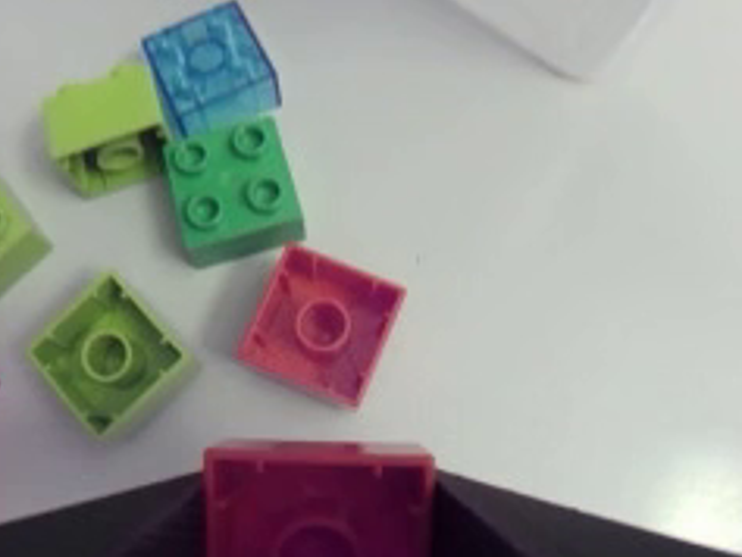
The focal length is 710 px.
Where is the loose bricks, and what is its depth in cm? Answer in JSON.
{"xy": [114, 358], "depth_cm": 17.8}
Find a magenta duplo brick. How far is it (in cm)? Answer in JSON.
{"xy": [317, 552], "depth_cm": 9.2}
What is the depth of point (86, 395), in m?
0.175
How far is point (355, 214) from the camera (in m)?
0.201
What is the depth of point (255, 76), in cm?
19.2
